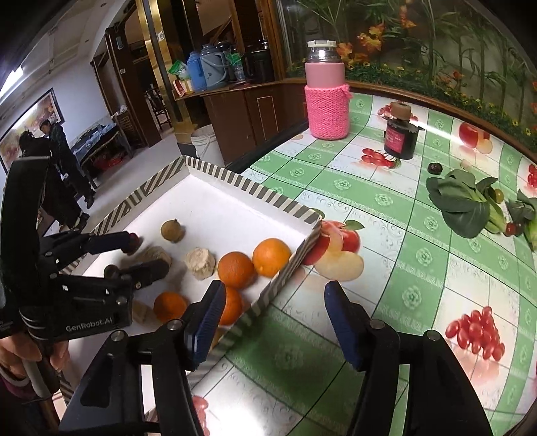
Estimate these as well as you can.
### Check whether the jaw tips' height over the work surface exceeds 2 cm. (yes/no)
Yes.

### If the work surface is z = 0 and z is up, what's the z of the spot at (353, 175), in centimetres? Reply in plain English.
It's 0.0 cm up.

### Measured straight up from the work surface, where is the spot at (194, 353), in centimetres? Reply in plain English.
Its height is 9.0 cm.

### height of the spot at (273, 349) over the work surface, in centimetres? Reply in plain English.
Its height is 0.0 cm.

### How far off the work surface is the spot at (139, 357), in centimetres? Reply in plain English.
It's 9.5 cm up.

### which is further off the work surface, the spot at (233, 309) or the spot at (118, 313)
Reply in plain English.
It's the spot at (118, 313).

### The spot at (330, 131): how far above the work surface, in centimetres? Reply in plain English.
It's 1.9 cm up.

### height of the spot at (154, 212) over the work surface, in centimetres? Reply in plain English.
Its height is 1.6 cm.

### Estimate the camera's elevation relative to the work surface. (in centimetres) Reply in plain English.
It's 16.5 cm up.

